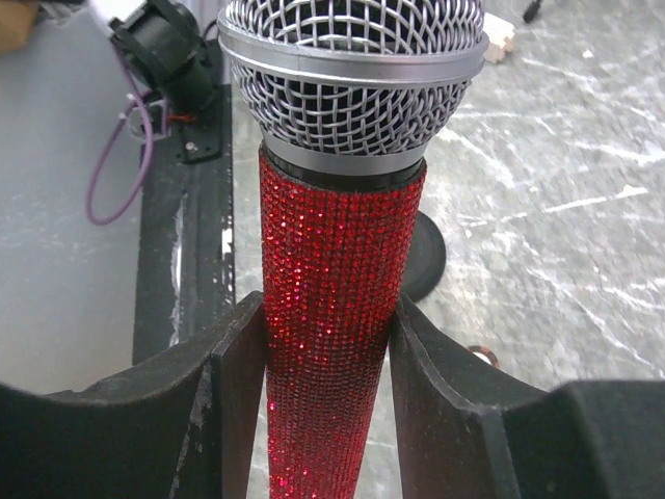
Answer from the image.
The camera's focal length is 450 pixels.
Query: What's the 3D distance the spot at pixel (342, 448) to the spot at pixel (307, 239) (centimetres)? Answer in a sentence.
Result: The straight-line distance between the spot at pixel (342, 448) and the spot at pixel (307, 239) is 8.4 cm.
Query: For this image, determine the depth of the spot at pixel (167, 231). [centimetres] Tell me briefly.
Result: The depth of the spot at pixel (167, 231) is 54.3 cm.
Query: Looking at this photo, would you say the spot at pixel (307, 239) is nearer to the camera than the spot at pixel (149, 260)?
Result: Yep
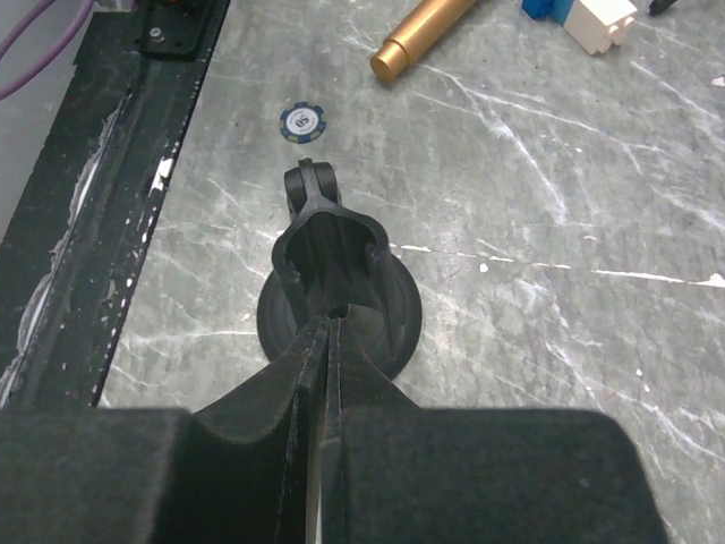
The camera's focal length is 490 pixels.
Query: What's the 3D distance the spot at pixel (326, 218) to the spot at pixel (593, 241) (centimetres)? Answer in a sentence.
Result: The straight-line distance between the spot at pixel (326, 218) and the spot at pixel (593, 241) is 26.2 cm.
Query: For this image, determine the depth of the spot at pixel (44, 222). [centimetres] Tell me briefly.
Result: The depth of the spot at pixel (44, 222) is 38.2 cm.
Query: Looking at this photo, would you say the spot at pixel (326, 218) is nearer to the camera than the spot at pixel (206, 354)?
Result: Yep
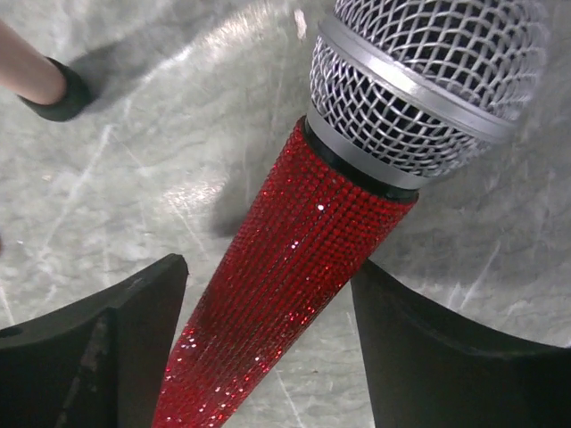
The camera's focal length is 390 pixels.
Query: What's the 3D distance the spot at pixel (409, 83) to the spot at pixel (237, 36) (centimetres)? Answer in a sentence.
Result: The straight-line distance between the spot at pixel (409, 83) and the spot at pixel (237, 36) is 7.1 cm.
Query: For this image, determine the depth of the spot at pixel (148, 73). [centimetres] Tell me briefly.
Result: The depth of the spot at pixel (148, 73) is 13.7 cm.
Query: Looking at this photo, would you say the spot at pixel (206, 101) is nearer to the camera than the spot at pixel (112, 208)?
Result: Yep
